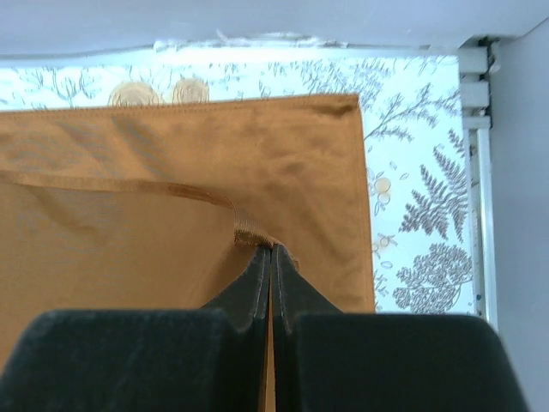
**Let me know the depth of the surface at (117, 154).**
24.1 centimetres.

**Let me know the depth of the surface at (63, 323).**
3.3 centimetres.

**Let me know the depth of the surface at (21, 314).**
23.5 centimetres.

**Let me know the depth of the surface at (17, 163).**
23.6 centimetres.

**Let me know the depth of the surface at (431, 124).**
26.6 centimetres.

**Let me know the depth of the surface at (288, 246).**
25.1 centimetres.

